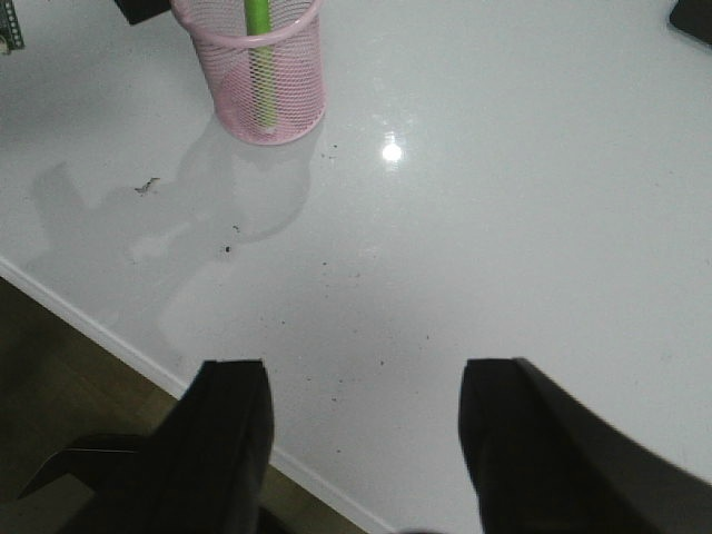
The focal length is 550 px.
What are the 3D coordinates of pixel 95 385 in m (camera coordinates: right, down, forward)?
(-0.468, 0.239, 1.006)

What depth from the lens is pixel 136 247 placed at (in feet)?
1.181

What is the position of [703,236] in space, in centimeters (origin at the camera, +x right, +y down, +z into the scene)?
(23.6, -1.2, 37.1)

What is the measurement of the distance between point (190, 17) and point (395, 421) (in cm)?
26.0

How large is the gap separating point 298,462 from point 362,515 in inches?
1.78

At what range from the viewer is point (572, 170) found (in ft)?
1.275

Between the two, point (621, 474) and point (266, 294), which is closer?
point (621, 474)

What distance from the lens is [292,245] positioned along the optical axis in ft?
1.190

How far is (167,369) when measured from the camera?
331mm

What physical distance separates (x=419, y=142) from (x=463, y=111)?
0.043 metres

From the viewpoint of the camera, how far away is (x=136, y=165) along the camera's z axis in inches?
15.07

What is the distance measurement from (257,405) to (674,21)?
48.5 centimetres

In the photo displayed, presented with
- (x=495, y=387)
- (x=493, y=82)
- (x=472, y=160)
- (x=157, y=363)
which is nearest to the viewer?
(x=495, y=387)

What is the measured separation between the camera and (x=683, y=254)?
14.40 inches

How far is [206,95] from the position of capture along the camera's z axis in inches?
15.99

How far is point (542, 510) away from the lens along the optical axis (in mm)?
77

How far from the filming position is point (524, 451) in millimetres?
86

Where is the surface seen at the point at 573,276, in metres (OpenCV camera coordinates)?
(0.144, 0.015, 0.359)

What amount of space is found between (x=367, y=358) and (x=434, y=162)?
5.81 inches

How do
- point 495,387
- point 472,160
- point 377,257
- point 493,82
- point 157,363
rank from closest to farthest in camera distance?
point 495,387, point 157,363, point 377,257, point 472,160, point 493,82

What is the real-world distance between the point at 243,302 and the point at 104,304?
86 mm

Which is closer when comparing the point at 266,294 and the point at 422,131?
the point at 266,294

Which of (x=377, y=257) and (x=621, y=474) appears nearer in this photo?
(x=621, y=474)
